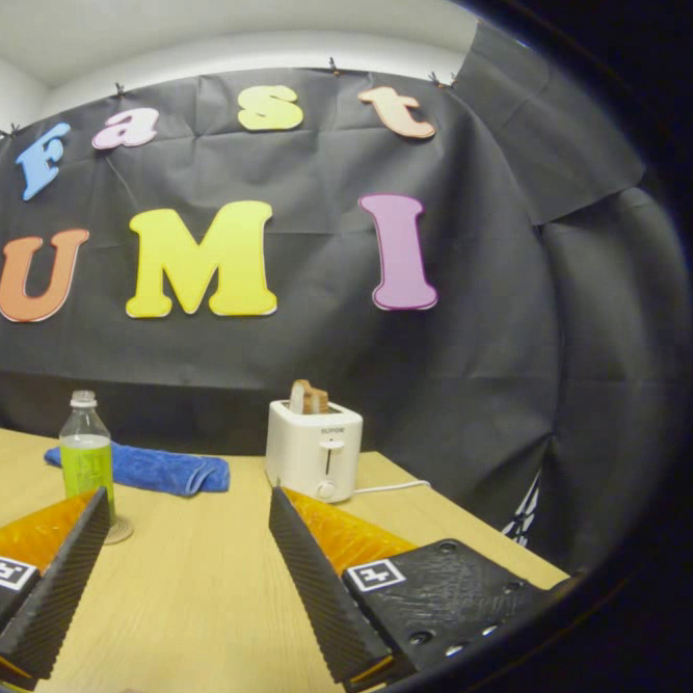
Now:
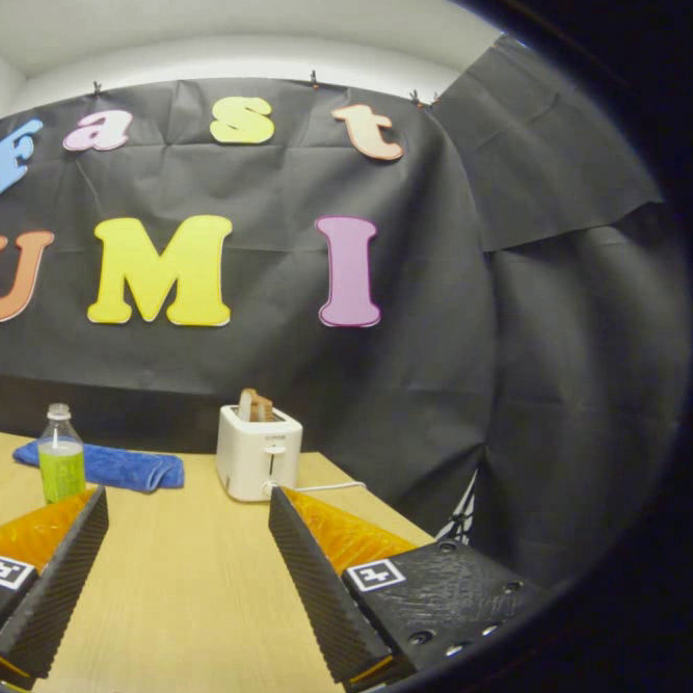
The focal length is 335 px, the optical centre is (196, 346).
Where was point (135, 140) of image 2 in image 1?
[164, 134]
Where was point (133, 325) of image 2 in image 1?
[174, 318]
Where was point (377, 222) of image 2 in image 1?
[422, 199]
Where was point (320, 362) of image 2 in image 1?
[377, 349]
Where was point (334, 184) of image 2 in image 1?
[371, 164]
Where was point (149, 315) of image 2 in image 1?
[190, 306]
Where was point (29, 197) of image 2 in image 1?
[62, 197]
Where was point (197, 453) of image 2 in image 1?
[246, 455]
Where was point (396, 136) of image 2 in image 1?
[425, 115]
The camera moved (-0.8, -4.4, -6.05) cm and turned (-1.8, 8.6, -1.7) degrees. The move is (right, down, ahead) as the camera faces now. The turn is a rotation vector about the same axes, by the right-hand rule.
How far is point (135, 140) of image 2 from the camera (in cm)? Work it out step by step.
In image 1: (164, 134)
Lens distortion: too large to triangulate
Estimated depth ≈ 92.4 cm
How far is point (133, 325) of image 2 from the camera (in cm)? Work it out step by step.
In image 1: (174, 318)
Lens distortion: small
Without the rotation = (174, 318) rotated by (1.8, -8.6, 1.7) degrees = (123, 305)
Disparity in y = 305 − 325 = -20 px
Pixels from centre = 305 − 346 = -41 px
Depth = (focal length × move down − pixels from centre × move ahead) ÷ disparity = (335 × (-4.4) − (-41) × (-6.05)) ÷ (-20) = (-1474 − 248.05) ÷ (-20) = -1722.05 ÷ (-20) = 86.1 cm
